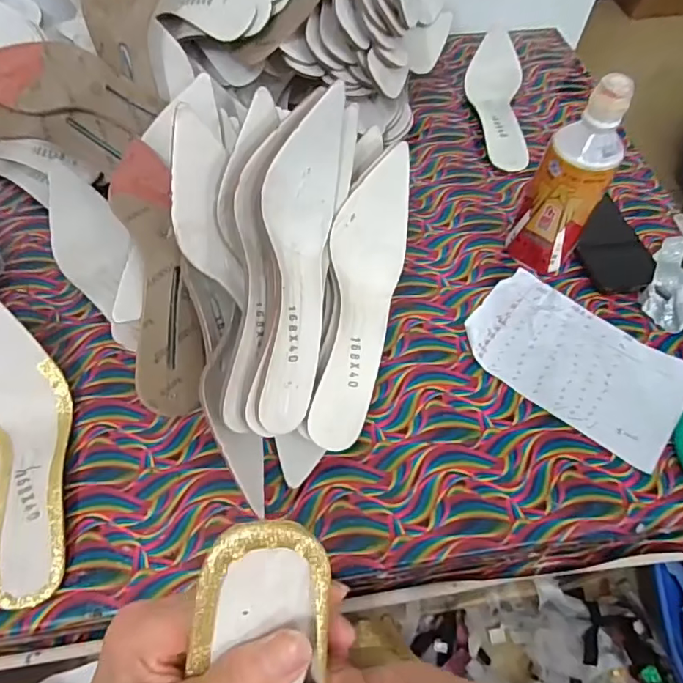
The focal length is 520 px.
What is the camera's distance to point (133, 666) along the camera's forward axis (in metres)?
0.20

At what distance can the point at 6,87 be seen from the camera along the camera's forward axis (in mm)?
500

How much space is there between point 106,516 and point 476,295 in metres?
0.41

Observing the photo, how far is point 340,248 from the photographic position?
444 millimetres

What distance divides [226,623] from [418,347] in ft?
1.14

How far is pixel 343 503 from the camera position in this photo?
0.43 metres

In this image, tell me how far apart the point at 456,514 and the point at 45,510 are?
0.33m

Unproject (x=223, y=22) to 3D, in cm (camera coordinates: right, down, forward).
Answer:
(-12.2, -32.8, 53.4)

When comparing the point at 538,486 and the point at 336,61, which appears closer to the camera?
the point at 538,486

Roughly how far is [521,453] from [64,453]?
395 millimetres

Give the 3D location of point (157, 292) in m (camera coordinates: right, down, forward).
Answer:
(-0.152, -0.041, 0.428)

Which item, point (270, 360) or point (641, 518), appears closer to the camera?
point (270, 360)

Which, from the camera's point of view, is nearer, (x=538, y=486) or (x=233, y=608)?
(x=233, y=608)

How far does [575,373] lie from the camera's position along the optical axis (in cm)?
51.0

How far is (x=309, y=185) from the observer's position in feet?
1.32

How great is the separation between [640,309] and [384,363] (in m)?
0.28

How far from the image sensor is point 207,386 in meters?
0.39

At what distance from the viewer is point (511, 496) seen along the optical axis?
1.438 feet

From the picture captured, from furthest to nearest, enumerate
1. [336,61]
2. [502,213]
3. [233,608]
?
[502,213]
[336,61]
[233,608]

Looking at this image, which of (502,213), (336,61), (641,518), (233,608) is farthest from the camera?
(502,213)

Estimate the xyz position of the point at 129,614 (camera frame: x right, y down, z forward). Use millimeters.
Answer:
(-87, 111, 212)

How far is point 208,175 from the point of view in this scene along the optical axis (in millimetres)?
384

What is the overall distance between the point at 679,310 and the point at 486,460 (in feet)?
0.86
